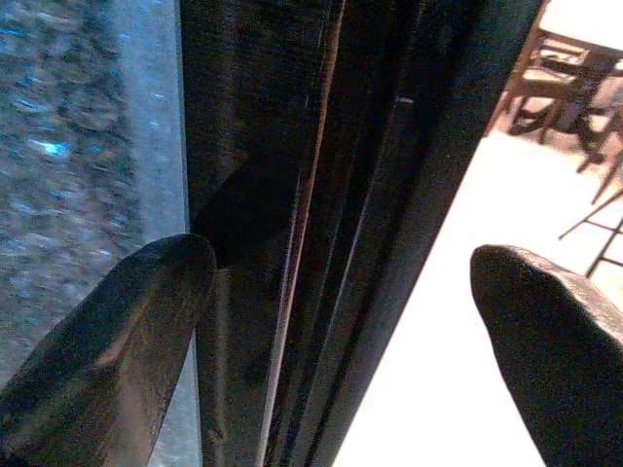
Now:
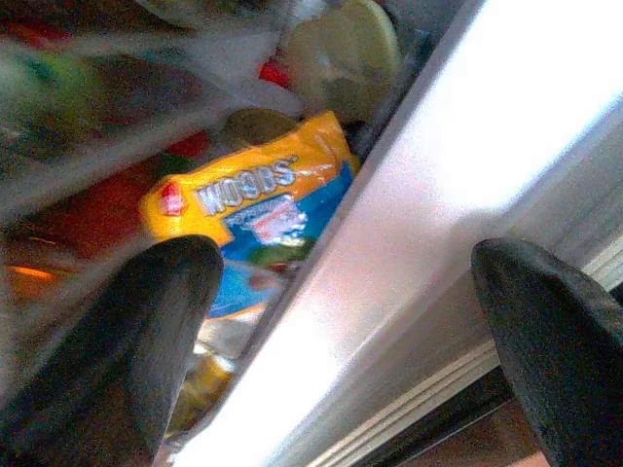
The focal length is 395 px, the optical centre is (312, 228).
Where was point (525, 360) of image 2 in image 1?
on the gripper
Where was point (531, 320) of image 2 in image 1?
on the gripper
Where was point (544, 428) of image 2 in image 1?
on the gripper
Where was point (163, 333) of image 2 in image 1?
on the gripper
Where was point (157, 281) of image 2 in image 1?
on the gripper
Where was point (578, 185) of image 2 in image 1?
out of view
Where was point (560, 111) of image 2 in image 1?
out of view
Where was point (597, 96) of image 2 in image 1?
out of view
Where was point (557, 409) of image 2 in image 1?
on the gripper
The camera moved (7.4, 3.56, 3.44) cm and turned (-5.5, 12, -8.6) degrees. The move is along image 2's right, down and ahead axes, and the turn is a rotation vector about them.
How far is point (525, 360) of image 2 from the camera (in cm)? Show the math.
Same point in image 1: it moves with the camera, so can't triangulate
Estimated depth ≈ 8.0 cm
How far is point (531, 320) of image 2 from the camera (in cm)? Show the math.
Same point in image 1: it moves with the camera, so can't triangulate
Estimated depth ≈ 7.6 cm
